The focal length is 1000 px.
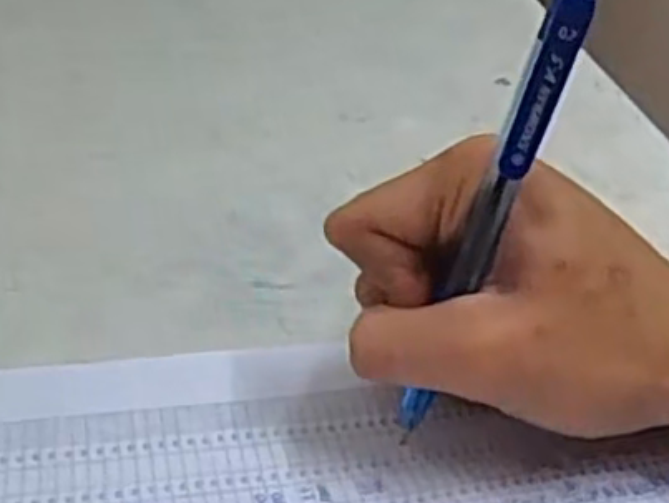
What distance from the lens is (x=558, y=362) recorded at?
0.824ft

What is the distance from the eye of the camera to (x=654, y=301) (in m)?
0.262

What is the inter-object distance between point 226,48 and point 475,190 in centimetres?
30.0

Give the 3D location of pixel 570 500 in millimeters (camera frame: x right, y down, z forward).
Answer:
(63, 66, 267)

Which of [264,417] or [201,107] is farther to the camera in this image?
[201,107]

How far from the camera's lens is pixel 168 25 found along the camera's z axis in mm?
539

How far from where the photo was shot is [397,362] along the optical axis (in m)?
0.262

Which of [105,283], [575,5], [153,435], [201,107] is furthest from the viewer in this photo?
[201,107]

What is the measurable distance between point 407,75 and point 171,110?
0.141 m

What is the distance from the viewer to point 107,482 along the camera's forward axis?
0.266 metres

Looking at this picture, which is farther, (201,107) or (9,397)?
(201,107)

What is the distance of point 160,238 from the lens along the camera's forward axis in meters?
0.375

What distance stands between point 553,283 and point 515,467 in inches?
2.33

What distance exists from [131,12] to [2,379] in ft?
1.004

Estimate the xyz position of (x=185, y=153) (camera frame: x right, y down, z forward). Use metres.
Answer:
(-0.064, -0.043, 0.434)

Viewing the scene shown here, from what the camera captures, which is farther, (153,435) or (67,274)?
(67,274)

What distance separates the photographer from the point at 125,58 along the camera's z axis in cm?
50.0

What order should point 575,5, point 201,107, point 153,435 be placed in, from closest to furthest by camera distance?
point 575,5, point 153,435, point 201,107

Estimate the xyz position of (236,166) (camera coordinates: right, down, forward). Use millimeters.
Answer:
(-42, -36, 429)

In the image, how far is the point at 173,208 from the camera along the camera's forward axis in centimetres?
39.4

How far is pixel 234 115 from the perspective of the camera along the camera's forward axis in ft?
1.536

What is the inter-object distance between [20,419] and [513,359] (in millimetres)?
136

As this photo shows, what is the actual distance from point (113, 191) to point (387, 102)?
16.2cm
